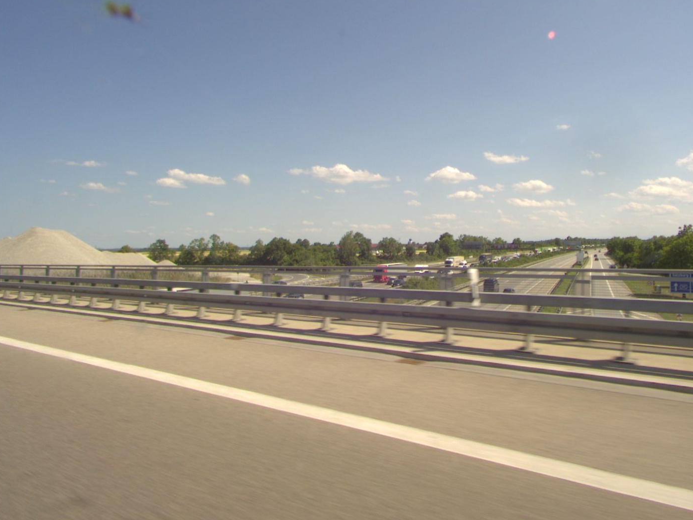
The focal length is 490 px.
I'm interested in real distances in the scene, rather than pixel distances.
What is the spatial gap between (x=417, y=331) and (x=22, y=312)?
11.9 metres

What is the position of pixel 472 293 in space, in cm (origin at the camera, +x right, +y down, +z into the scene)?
(193, 48, 731)

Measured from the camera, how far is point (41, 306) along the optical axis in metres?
15.8

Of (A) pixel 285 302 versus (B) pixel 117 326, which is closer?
(A) pixel 285 302

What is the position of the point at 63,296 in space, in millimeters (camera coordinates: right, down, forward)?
(-10051, 1234, 18357)

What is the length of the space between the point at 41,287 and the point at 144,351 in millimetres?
11148

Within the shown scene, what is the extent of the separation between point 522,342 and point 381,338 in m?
2.40

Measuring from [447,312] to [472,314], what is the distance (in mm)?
432

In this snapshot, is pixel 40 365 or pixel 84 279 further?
pixel 84 279

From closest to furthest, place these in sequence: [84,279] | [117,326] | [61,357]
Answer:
[61,357], [117,326], [84,279]

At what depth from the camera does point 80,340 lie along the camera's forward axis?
9.48 meters

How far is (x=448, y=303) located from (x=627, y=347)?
268 cm

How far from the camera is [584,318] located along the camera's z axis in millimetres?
6299

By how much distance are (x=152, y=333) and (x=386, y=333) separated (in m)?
4.82

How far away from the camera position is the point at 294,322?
1065 cm

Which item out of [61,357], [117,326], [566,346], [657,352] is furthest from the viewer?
[117,326]

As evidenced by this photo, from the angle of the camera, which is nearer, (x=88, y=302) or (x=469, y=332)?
(x=469, y=332)

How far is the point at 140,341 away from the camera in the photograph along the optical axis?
940cm

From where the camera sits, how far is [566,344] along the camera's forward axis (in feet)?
24.2

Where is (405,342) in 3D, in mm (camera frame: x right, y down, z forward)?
(1001, 1332, 8114)

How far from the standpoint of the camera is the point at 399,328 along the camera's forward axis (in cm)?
929

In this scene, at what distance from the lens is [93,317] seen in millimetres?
13352

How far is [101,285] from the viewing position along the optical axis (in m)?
17.2
